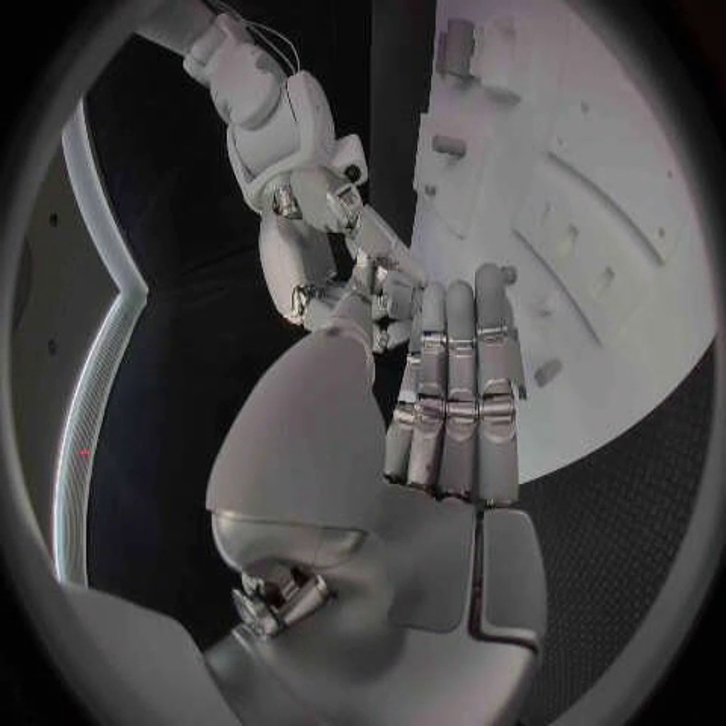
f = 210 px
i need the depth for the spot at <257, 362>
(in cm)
87

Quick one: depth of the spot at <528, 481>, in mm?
175

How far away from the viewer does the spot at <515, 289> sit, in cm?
18

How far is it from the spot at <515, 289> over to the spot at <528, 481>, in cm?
17

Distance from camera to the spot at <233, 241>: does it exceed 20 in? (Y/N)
Y.

